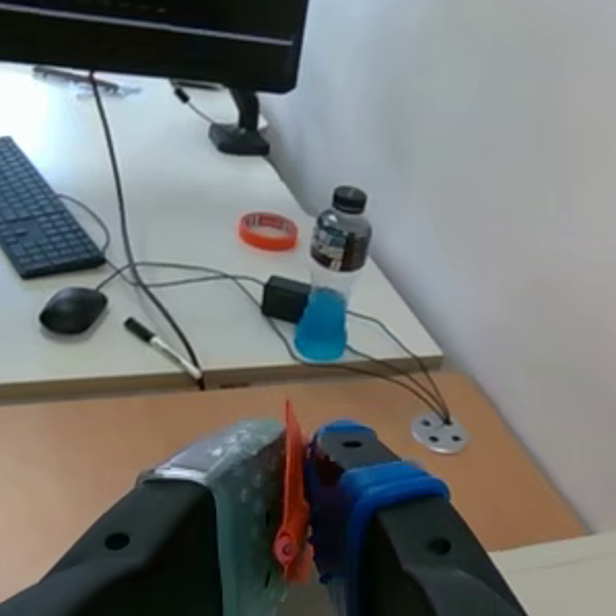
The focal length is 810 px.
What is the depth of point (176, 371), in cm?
95.9
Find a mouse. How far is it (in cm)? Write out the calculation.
Location: (73, 312)
Opposite edges: (42, 312), (104, 312)
Span in pixels = 104 - 42 = 62 px
Real span: about 7.2 cm
Depth = focal length * real span / span in pixels = 810 * 7.2 / 62 = 94.1 cm
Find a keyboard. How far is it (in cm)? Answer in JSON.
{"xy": [13, 198], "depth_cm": 116.2}
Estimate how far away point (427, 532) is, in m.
0.094
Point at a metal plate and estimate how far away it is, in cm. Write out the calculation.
Location: (443, 437)
Opposite edges: (413, 426), (468, 443)
Span in pixels = sqrt((468 - 413)^2 + (443 - 426)^2) = 58 px
Real span: about 7.1 cm
Depth = focal length * real span / span in pixels = 810 * 7.1 / 58 = 99.2 cm
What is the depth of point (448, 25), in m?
1.052
